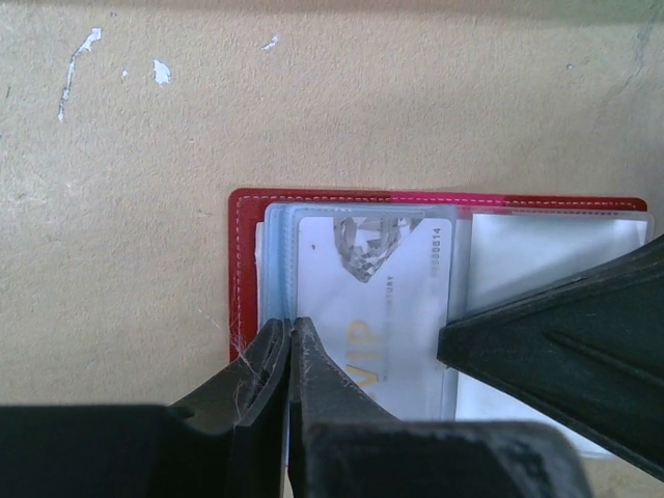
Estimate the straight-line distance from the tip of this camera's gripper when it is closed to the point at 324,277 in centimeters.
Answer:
2.1

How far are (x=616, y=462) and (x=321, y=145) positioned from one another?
0.683ft

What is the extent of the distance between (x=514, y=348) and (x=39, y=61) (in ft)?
0.57

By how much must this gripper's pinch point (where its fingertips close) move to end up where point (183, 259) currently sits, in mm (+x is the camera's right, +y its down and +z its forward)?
(-37, -23, 2)

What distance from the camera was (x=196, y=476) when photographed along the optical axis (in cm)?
4.0

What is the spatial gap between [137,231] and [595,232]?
16.2cm

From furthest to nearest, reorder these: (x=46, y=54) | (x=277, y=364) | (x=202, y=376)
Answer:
(x=202, y=376) → (x=46, y=54) → (x=277, y=364)

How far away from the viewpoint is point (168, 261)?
14.8 centimetres

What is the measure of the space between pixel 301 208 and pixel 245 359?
65 mm

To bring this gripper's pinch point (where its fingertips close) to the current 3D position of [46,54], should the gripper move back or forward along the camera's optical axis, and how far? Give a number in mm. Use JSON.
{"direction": "back", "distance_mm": 18}

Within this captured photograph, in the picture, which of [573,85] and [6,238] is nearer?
[6,238]

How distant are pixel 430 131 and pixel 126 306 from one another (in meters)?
0.12

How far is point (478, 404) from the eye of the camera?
171 mm

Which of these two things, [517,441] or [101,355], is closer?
[517,441]

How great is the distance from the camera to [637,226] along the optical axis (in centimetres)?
16.9

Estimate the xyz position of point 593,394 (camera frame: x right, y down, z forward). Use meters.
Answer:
(0.080, 0.045, 0.138)

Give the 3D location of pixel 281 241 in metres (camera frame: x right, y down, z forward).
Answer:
(-0.017, -0.003, 0.152)

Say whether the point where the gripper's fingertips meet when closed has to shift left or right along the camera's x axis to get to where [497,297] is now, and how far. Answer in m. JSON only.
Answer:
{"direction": "right", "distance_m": 0.075}

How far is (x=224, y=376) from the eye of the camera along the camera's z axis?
91 millimetres

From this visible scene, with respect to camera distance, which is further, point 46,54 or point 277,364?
point 46,54

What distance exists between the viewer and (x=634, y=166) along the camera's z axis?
7.61 inches

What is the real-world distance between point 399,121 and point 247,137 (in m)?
0.06

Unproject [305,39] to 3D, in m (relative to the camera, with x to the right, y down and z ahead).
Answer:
(-0.009, -0.070, 0.149)

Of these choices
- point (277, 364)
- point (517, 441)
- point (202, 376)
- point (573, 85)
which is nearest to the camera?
point (517, 441)

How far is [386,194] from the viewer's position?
6.51 inches

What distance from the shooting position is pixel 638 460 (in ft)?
0.42

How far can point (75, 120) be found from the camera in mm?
134
